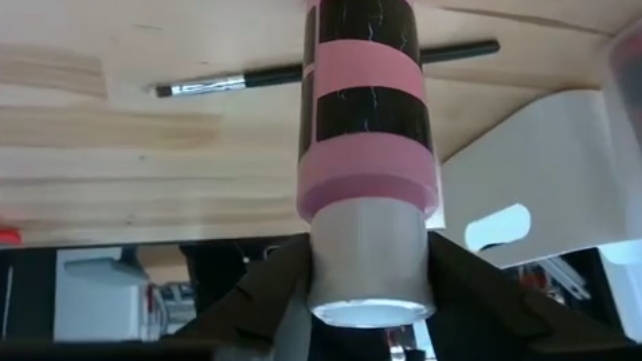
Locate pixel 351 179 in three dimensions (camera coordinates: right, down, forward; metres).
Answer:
(0.007, 0.000, 0.094)

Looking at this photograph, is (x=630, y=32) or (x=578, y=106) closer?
(x=630, y=32)

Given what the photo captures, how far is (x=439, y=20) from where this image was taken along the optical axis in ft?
0.53

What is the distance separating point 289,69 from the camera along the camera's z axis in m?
0.18

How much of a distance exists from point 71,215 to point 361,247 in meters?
0.31

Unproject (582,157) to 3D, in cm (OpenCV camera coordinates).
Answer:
(12.8, -1.1, 20.9)

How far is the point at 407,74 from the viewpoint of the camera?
0.11m

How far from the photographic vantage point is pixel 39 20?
0.453ft

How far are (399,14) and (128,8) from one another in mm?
85

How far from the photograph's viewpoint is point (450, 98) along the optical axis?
0.22 meters

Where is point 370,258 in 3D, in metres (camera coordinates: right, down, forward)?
(0.010, 0.016, 0.087)

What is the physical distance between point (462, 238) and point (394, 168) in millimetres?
202

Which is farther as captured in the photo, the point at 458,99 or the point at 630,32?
the point at 458,99

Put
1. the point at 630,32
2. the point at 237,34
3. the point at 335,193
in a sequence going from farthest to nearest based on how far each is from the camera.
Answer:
1. the point at 630,32
2. the point at 237,34
3. the point at 335,193

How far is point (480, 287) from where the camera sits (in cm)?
7.5

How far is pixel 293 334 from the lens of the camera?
7.4cm

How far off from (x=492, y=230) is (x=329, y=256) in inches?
7.67

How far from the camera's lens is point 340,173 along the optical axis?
0.311 ft

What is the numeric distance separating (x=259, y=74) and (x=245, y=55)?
0.01 meters

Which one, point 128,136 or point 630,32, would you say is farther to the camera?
point 128,136

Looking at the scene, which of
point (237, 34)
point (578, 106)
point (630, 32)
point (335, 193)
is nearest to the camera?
point (335, 193)

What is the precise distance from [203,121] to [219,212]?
167mm

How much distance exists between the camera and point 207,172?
11.09 inches
